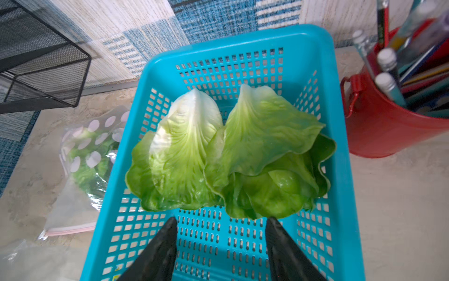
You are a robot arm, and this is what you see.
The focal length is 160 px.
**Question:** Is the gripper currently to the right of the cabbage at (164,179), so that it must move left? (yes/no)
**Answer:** yes

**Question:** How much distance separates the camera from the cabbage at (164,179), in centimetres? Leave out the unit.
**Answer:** 19.6

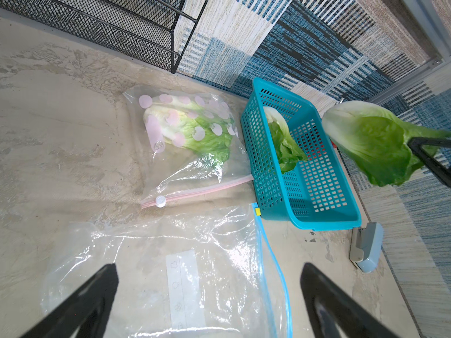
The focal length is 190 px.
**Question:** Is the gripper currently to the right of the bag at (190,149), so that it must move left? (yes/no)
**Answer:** yes

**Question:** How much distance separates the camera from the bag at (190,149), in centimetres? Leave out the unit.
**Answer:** 36.2

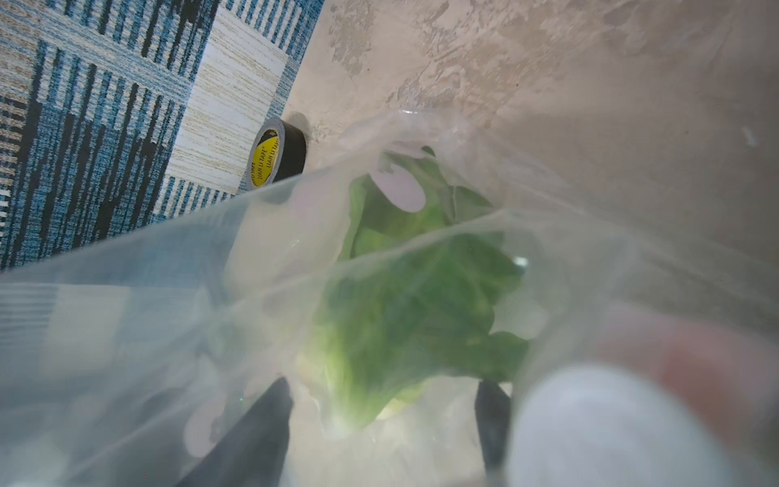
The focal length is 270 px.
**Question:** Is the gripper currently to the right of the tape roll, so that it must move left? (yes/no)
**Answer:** yes

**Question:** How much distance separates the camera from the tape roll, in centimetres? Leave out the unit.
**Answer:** 39.7

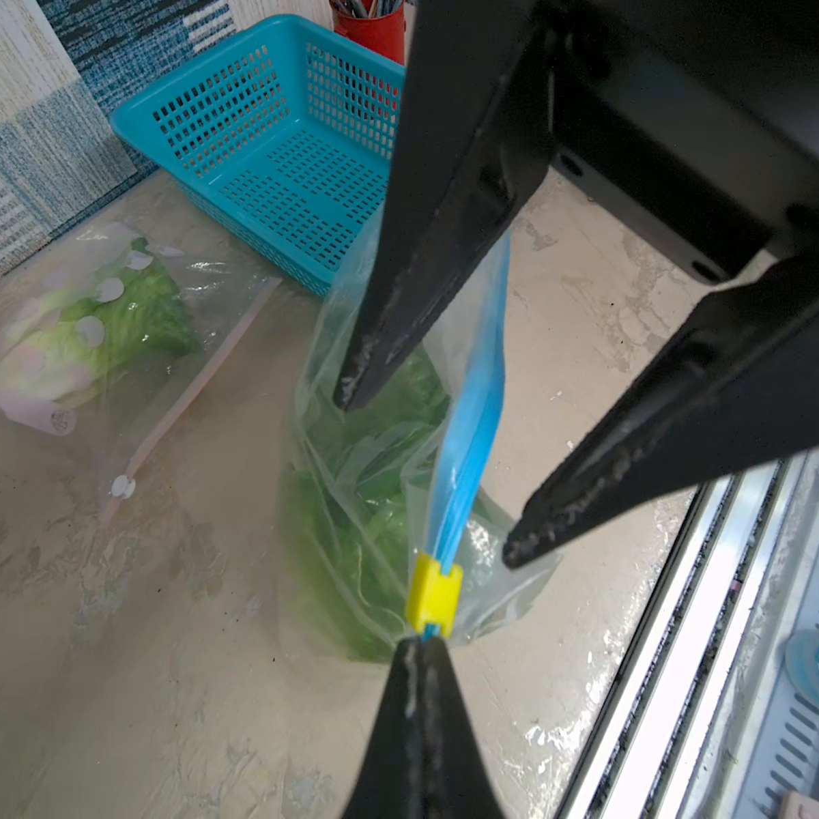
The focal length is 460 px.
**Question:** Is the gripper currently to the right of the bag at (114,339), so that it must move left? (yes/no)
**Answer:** yes

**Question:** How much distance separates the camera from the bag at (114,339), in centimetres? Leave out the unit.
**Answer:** 39.1

